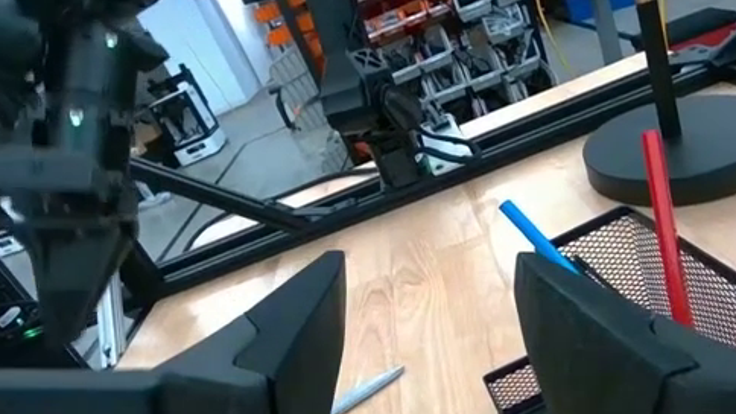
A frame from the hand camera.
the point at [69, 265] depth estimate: 29.5cm
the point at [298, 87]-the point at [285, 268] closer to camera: the point at [285, 268]
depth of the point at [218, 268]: 62.7cm
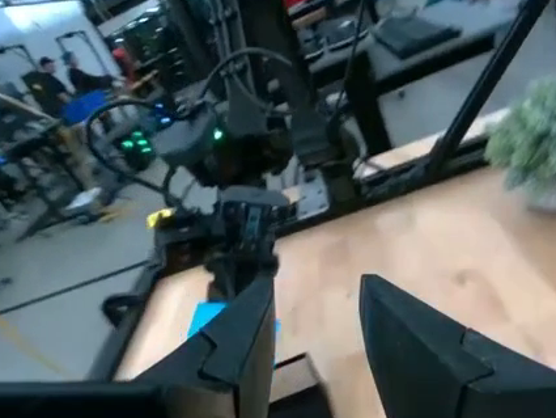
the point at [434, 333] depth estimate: 7.3cm
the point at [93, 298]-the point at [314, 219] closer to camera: the point at [314, 219]
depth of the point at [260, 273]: 37.6cm
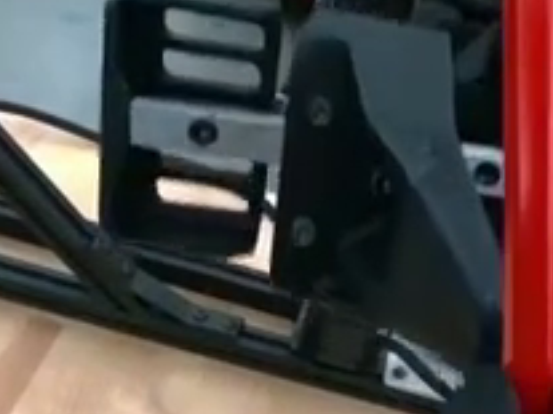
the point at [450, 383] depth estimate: 57.0cm
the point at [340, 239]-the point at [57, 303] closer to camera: the point at [340, 239]
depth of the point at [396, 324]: 14.5cm
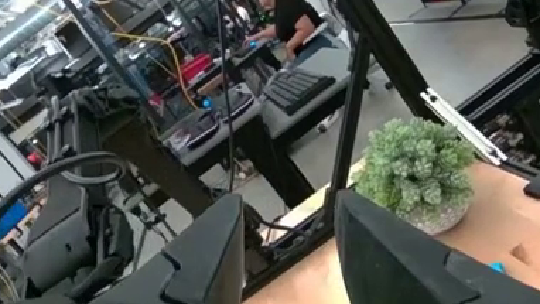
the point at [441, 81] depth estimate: 308.4cm
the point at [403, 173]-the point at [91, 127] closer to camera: the point at [91, 127]
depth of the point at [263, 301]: 70.8cm
